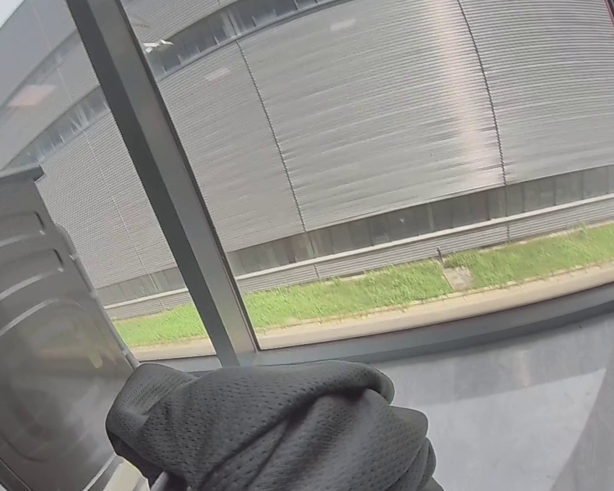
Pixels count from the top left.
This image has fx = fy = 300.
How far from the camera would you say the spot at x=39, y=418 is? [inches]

12.4

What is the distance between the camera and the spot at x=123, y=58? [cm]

61.7

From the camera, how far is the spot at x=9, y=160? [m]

0.800

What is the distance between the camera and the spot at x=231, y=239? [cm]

89.5

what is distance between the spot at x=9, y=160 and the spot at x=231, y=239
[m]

0.975

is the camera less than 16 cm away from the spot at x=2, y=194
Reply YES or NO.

NO

